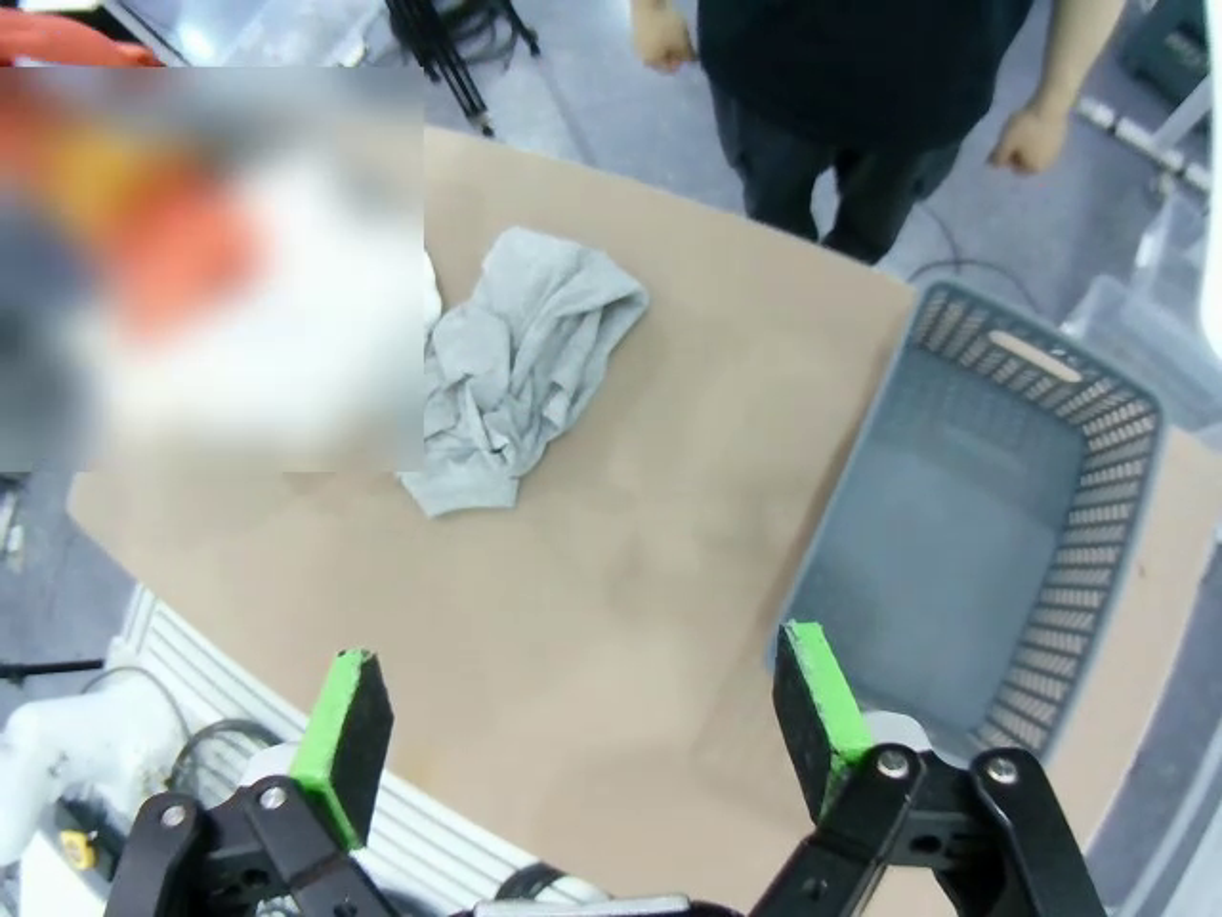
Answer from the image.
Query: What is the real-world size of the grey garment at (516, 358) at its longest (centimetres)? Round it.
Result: 26 cm, roughly.
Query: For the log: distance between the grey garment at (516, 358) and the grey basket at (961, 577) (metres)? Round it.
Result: The distance is about 0.41 m.
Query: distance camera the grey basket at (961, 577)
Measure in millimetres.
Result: 523 mm, roughly.
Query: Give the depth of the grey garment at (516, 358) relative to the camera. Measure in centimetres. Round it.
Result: Approximately 56 cm.
